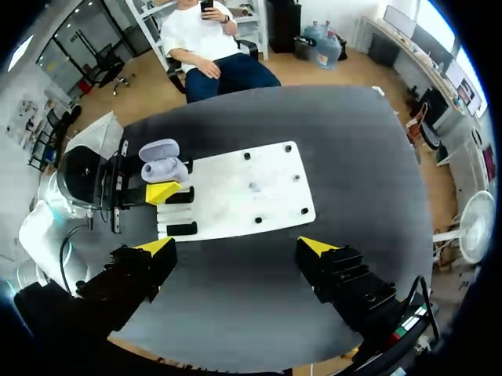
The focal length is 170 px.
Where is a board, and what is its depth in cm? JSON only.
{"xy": [251, 200], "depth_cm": 28.9}
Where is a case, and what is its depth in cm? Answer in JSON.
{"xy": [163, 163], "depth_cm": 16.0}
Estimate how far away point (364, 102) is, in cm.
33.4
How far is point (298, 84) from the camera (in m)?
1.325
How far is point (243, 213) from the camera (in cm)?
28.4
